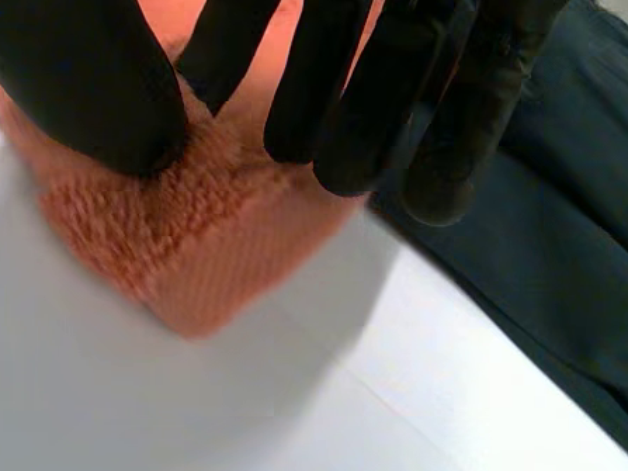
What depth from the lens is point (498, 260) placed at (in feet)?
0.588

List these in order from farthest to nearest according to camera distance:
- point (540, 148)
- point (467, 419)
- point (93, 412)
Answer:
point (540, 148) > point (467, 419) > point (93, 412)

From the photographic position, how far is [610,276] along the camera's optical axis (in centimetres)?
17.5

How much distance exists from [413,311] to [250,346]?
5.5cm

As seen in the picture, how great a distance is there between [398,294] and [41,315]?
0.095 metres

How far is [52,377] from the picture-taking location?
10.2 cm

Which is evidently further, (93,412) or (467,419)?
(467,419)

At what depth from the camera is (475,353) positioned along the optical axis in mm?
165

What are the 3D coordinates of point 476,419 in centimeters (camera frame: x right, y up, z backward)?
(4.3, -4.8, -15.2)

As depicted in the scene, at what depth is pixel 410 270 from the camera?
0.554 ft

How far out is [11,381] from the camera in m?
0.098

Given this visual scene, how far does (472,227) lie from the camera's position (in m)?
0.180

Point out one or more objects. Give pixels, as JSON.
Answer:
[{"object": "towel", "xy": [205, 243]}]

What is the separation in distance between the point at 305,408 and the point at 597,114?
131mm

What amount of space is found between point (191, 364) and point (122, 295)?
0.021 metres

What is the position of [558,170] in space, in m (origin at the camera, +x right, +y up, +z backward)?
(0.077, 0.021, -0.180)

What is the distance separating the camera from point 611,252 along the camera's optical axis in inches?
6.95

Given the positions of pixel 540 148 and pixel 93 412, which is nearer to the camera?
pixel 93 412
